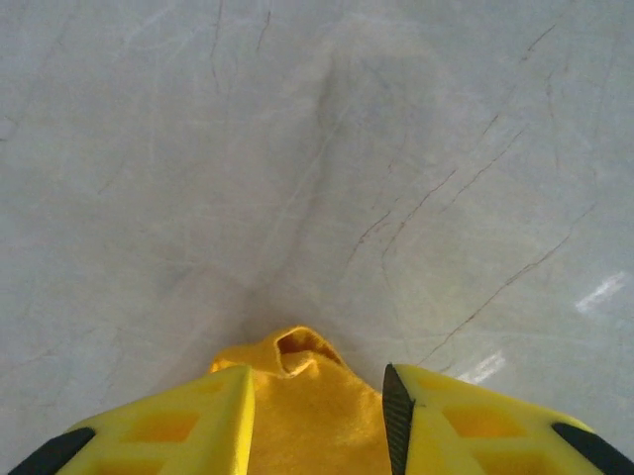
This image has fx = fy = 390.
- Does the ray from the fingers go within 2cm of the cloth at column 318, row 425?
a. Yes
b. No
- b
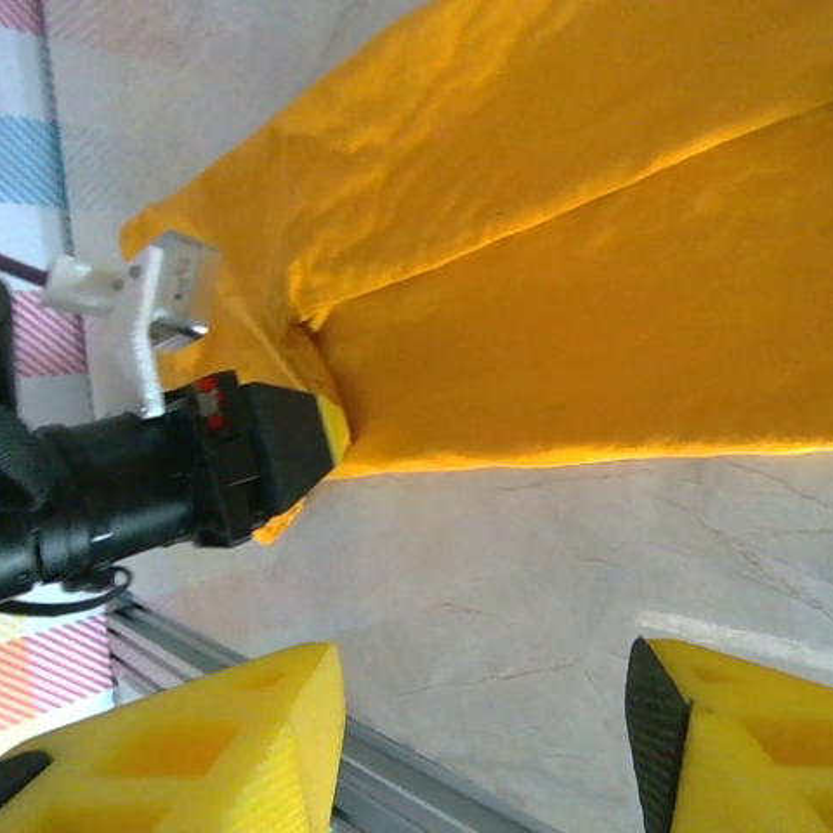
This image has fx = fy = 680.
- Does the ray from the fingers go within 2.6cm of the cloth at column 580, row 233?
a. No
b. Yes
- a
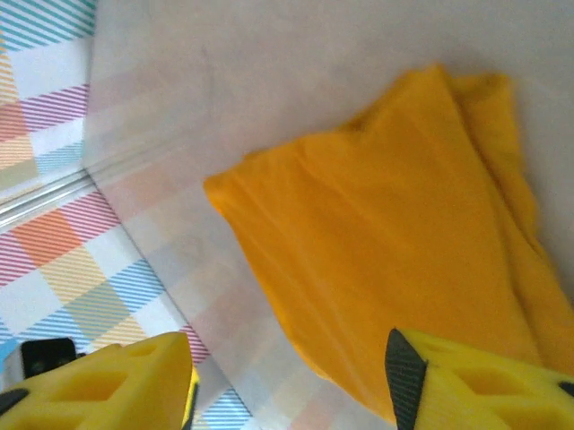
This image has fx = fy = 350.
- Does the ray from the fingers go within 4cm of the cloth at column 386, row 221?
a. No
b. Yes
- a
